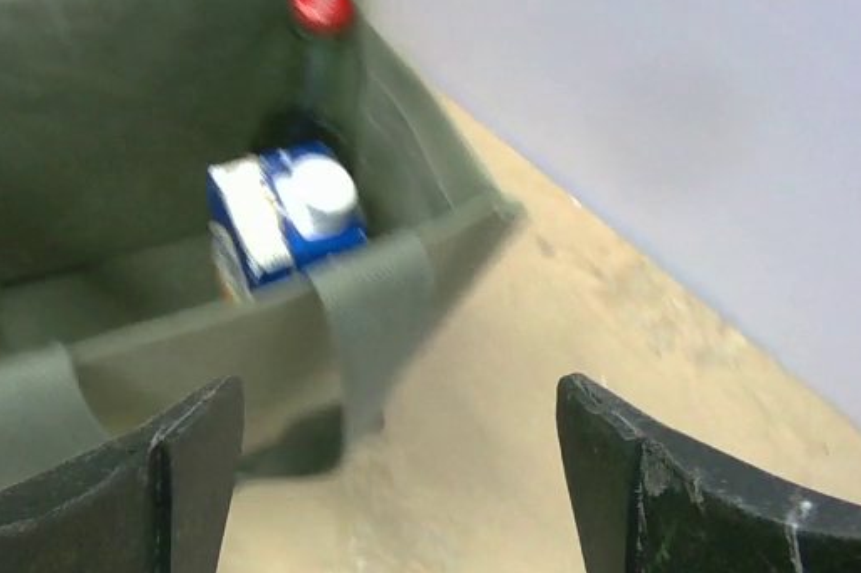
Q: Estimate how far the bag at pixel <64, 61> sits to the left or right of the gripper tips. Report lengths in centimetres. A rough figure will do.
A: left 17cm
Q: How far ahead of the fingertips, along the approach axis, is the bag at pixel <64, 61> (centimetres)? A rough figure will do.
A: 22cm
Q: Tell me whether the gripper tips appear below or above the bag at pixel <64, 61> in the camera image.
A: below
